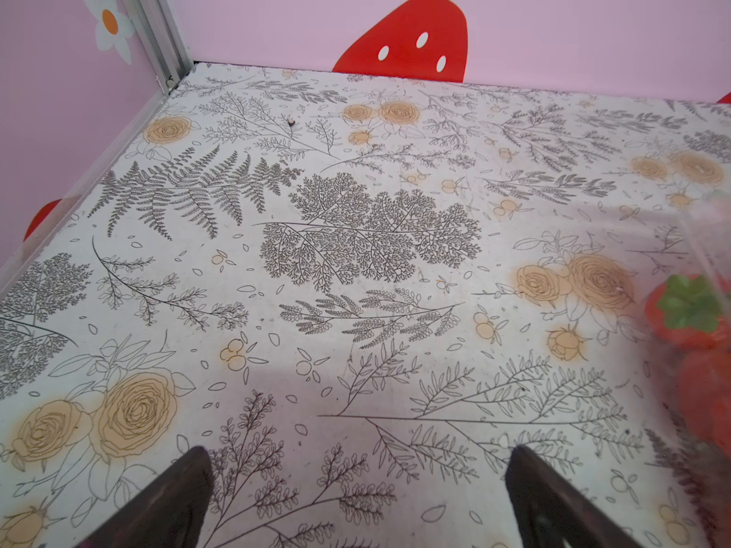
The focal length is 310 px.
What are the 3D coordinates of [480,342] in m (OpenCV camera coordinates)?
(0.062, 0.035, 0.166)

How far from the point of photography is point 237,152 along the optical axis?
0.256 m

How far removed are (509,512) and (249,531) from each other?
107mm

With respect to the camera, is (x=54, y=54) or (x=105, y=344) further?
(x=54, y=54)

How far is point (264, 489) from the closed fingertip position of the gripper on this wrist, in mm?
65

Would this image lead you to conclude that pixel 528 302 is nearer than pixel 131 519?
No

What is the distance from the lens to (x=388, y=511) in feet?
0.407

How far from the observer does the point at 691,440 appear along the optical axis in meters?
0.140

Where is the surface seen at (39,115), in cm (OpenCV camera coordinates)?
(-28.7, -13.1, 27.2)

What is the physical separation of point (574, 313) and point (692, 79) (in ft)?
1.087

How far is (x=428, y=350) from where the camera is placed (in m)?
0.163

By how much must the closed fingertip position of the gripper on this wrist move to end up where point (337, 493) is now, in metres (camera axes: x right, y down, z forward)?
(-0.012, 0.034, 0.034)

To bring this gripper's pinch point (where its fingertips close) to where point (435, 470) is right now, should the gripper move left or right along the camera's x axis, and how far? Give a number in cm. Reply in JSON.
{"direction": "right", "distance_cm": 3.1}

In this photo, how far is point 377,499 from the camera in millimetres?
127

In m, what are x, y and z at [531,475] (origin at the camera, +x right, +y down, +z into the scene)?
(0.044, 0.050, 0.080)

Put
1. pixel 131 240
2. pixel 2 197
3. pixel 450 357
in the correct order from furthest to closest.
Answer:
pixel 2 197 > pixel 131 240 > pixel 450 357

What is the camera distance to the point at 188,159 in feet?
0.827

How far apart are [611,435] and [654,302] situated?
0.267ft

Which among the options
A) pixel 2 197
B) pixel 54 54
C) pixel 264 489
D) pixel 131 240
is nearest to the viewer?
pixel 264 489

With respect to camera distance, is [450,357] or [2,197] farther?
[2,197]

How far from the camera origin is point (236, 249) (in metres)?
0.200

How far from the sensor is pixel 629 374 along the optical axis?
0.516 feet

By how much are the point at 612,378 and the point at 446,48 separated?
0.985 feet

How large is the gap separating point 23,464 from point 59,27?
0.341 m

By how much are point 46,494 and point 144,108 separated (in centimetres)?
30.3

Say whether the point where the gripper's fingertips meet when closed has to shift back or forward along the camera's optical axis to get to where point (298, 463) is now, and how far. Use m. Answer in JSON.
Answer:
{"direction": "forward", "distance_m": 0.040}

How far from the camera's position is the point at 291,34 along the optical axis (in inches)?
12.03
